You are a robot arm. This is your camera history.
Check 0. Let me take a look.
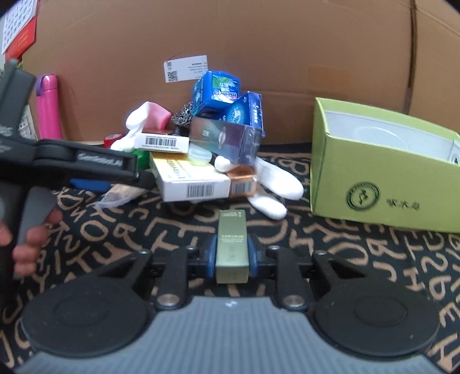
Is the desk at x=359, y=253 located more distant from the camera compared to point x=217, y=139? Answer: No.
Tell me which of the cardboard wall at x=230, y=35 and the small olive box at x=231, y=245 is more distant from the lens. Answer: The cardboard wall.
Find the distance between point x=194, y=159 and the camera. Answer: 242 millimetres.
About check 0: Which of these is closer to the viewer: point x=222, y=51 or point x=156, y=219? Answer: Point x=156, y=219.
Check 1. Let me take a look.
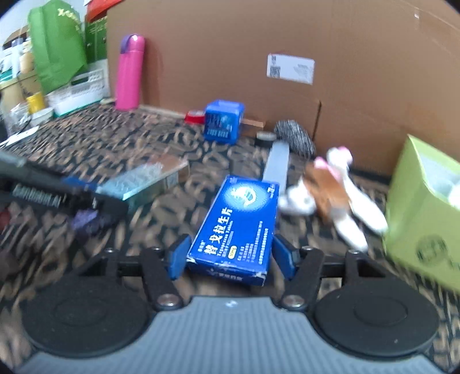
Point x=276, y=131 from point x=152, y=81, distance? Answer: 349 millimetres.
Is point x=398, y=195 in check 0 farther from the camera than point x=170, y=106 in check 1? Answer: No.
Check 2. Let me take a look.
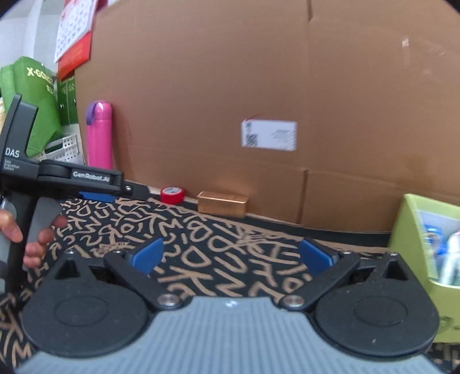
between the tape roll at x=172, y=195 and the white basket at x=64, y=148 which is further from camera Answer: The white basket.
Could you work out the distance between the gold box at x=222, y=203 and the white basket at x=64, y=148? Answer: 630 millimetres.
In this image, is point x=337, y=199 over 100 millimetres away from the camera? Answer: Yes.
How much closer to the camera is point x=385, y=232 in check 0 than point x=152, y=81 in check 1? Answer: 295 millimetres.
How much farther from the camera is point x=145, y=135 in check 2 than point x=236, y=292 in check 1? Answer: 266 millimetres.
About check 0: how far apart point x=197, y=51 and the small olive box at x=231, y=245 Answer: 312 millimetres.
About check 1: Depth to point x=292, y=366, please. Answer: 33 millimetres.
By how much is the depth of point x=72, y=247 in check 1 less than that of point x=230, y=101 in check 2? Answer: 156 millimetres.
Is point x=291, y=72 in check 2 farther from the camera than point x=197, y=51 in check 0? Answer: No.
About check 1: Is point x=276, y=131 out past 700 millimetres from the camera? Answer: No.
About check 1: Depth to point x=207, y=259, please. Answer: 127 millimetres.
